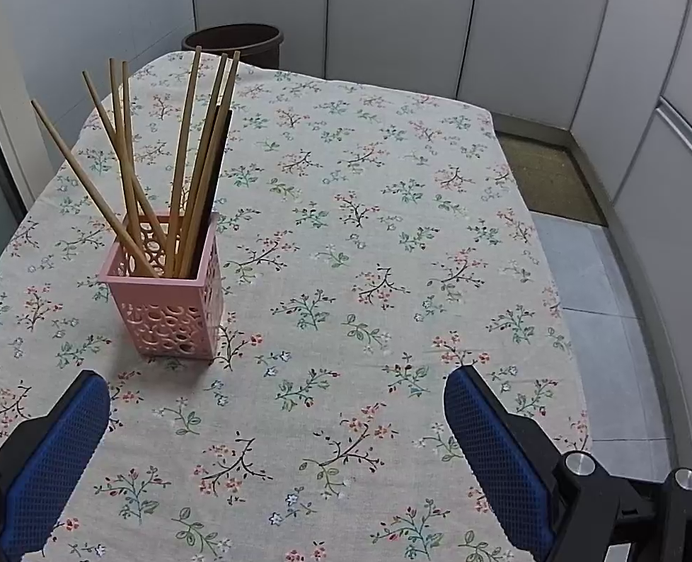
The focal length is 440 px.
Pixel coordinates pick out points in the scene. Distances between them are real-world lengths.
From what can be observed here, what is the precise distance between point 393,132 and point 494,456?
0.58 meters

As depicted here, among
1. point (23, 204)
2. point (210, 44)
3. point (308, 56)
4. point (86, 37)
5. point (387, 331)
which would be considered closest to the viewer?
point (387, 331)

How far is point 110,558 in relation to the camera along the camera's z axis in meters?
0.22

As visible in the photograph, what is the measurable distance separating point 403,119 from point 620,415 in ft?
2.21

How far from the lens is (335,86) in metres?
0.68

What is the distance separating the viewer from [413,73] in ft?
3.81

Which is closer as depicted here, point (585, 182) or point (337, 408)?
point (337, 408)

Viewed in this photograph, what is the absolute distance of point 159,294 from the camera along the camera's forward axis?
10.98 inches

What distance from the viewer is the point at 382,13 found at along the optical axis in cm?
103.0

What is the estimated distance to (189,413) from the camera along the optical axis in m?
0.31

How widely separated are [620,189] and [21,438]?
1192mm

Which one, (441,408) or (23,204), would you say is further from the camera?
(23,204)

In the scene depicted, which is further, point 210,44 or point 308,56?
point 308,56

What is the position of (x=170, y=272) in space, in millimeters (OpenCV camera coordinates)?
(-134, -6, 316)

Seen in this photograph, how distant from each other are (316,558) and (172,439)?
0.452 ft

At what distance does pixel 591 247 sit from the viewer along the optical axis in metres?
0.99

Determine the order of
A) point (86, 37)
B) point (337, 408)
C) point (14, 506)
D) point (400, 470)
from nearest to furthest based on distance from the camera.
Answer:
point (14, 506) → point (400, 470) → point (337, 408) → point (86, 37)

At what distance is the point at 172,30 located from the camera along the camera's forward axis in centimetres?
96.5

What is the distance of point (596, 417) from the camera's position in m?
0.69

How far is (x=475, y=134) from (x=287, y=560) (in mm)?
613

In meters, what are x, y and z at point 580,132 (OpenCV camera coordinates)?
(0.745, -0.437, 1.158)

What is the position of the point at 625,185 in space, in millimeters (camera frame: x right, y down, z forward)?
(710, -220, 911)
